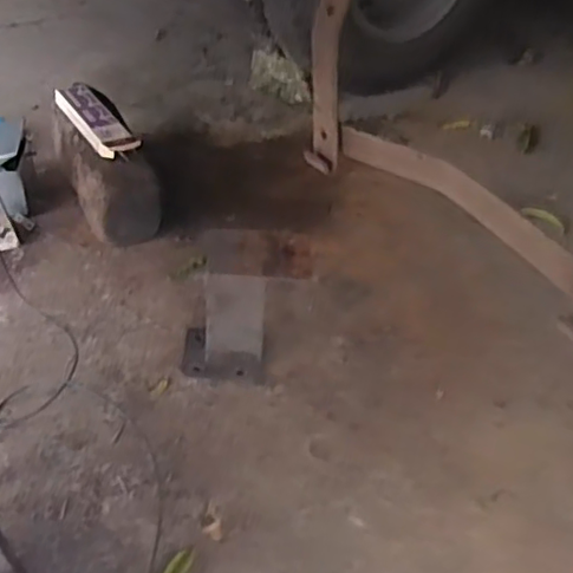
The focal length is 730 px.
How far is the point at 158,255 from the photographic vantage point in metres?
1.570

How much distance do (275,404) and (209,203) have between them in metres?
0.712

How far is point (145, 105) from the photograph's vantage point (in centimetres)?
206.7

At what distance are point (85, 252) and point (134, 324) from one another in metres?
0.269

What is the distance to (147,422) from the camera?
1.232 meters

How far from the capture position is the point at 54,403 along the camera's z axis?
1.232 metres

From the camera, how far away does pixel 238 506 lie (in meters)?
1.127

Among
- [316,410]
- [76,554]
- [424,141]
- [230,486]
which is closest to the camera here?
[76,554]

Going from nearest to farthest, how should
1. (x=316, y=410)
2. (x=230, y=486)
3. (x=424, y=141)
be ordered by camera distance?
1. (x=230, y=486)
2. (x=316, y=410)
3. (x=424, y=141)

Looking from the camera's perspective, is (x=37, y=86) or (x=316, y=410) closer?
(x=316, y=410)

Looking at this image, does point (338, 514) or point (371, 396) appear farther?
point (371, 396)

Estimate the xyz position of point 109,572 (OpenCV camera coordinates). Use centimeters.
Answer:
(-25.0, 39.6, 102.5)

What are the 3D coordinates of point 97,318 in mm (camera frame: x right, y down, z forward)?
(-377, 63, 1414)

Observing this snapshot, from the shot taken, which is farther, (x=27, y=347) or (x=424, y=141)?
(x=424, y=141)

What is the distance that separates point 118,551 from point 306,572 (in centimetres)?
26.4

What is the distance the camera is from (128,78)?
222.0 cm

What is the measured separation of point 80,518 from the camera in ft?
3.560

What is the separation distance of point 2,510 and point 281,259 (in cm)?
58.2

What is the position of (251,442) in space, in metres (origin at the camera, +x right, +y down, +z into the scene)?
(-0.063, 0.251, 1.220)

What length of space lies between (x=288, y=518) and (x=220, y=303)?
14.23 inches

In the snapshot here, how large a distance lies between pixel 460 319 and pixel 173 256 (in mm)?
597

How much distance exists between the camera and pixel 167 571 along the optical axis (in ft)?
3.367

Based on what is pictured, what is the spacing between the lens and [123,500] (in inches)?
44.04
